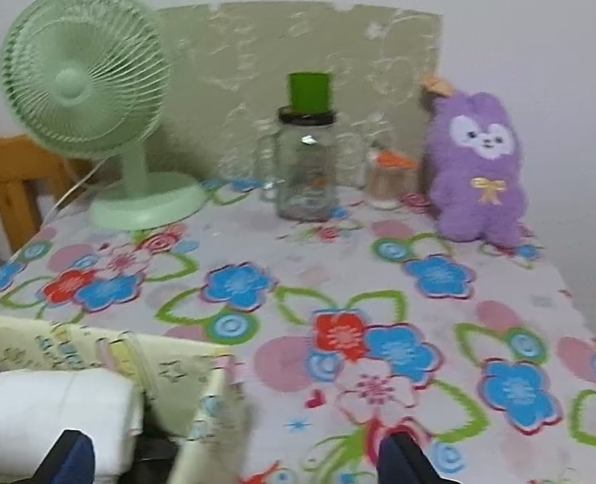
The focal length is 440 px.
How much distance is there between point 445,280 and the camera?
0.456 metres

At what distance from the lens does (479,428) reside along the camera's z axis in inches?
11.26

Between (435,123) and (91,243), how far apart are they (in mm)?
479

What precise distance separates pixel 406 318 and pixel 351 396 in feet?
0.372

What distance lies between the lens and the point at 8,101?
427 millimetres

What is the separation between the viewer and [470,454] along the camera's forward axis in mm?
266

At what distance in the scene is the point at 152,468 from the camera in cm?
18.4

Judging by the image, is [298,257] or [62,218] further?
[62,218]

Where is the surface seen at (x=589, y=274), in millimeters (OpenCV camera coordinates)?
(552, 32, 691)

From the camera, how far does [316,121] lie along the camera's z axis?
0.501 m

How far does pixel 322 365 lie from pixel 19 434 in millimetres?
235

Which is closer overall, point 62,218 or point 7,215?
point 62,218

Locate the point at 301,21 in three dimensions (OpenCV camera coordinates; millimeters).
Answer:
(15, -317, 571)

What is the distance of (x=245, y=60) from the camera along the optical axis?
604 mm

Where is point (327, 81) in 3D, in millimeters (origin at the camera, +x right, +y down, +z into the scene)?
(39, -191, 495)

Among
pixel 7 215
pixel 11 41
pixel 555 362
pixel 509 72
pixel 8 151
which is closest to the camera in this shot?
pixel 555 362

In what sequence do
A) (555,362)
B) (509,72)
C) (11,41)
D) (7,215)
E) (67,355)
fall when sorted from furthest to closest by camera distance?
(7,215), (509,72), (11,41), (555,362), (67,355)

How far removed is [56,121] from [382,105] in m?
0.438

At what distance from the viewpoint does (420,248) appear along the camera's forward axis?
1.693ft

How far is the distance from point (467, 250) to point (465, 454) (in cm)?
30.2

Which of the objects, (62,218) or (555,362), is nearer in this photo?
(555,362)

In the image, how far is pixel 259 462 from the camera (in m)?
0.258

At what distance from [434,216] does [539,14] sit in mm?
363
